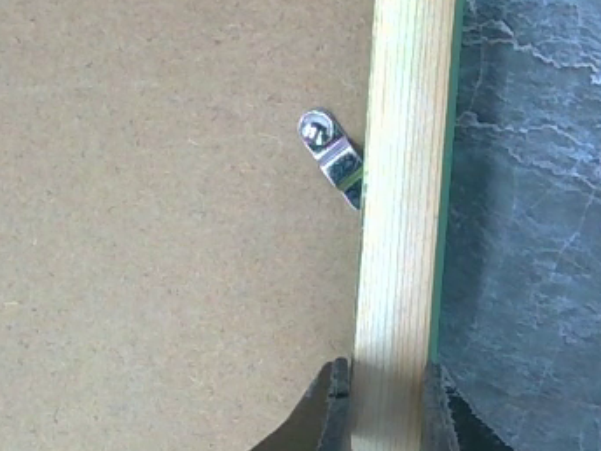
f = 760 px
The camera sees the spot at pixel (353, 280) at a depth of 0.155 m.
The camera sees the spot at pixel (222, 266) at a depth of 0.162 m.
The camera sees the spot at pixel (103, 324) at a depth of 0.169 m.
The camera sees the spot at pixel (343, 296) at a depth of 0.156 m.
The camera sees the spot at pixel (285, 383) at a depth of 0.160 m.
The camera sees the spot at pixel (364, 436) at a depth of 0.139 m.
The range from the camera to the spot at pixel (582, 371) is 0.152 m.
